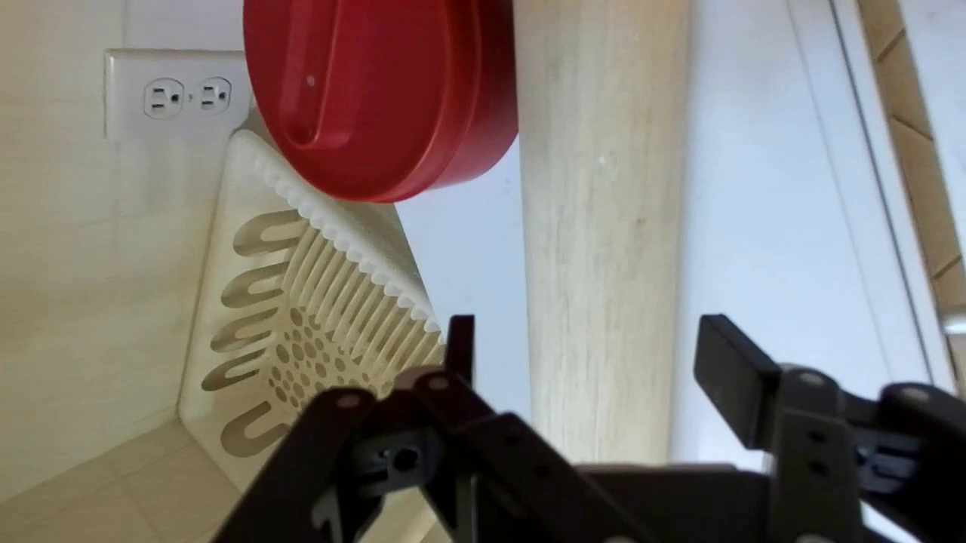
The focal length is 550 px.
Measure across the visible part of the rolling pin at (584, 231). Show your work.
Real size ≈ 5.4 cm
Edges: (524, 231), (679, 231)
Size in pixels = 679 - 524 = 155 px
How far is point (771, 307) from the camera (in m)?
0.212
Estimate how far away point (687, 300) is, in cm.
22.9
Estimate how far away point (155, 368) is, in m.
0.659
